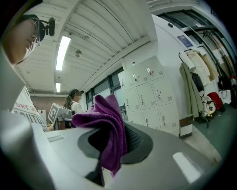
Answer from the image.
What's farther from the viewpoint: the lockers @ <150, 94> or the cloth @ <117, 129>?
the lockers

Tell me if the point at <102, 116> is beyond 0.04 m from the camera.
yes

